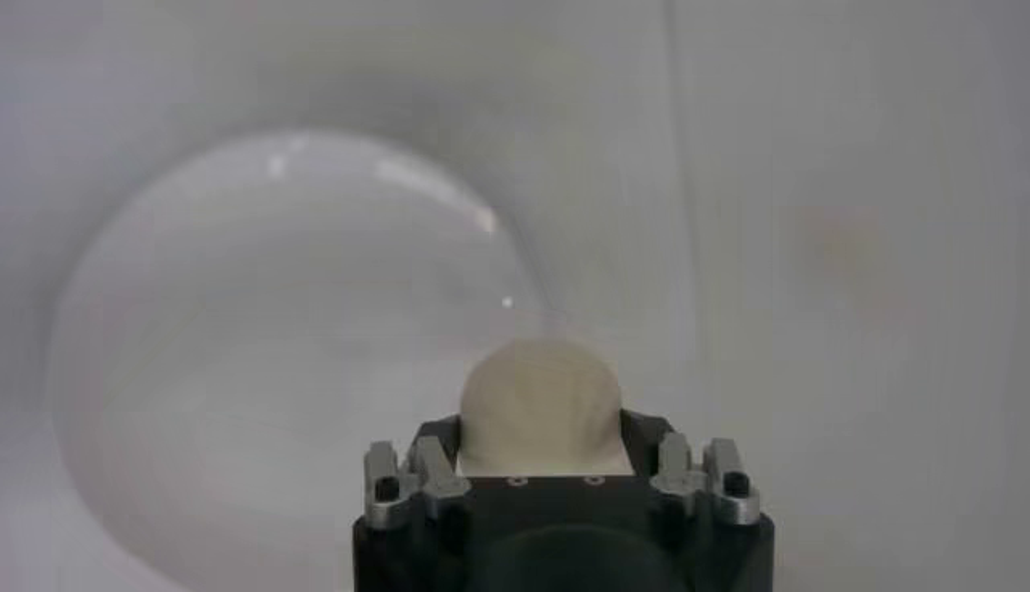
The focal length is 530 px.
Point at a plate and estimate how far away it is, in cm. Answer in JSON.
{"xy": [243, 356], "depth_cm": 35.1}
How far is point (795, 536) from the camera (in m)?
0.46
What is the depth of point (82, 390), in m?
0.31
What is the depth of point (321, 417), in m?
0.37
